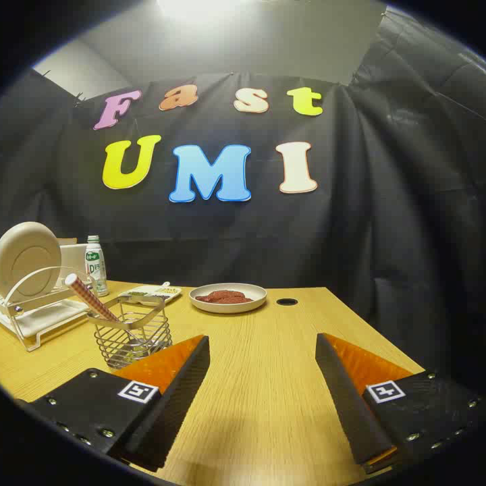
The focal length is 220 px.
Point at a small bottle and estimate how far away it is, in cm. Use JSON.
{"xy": [95, 262], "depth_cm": 50.8}
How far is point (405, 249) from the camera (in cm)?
67.4
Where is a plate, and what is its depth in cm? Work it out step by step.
Pixel: (254, 292)
Endpoints: (190, 298), (265, 298)
Span in pixels = 265 - 190 = 75 px
Actual span ≈ 19.0 cm
Distance = focal length * actual span / span in pixels = 220 * 19.0 / 75 = 55.7 cm
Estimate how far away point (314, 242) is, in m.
0.855
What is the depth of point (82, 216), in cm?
78.6
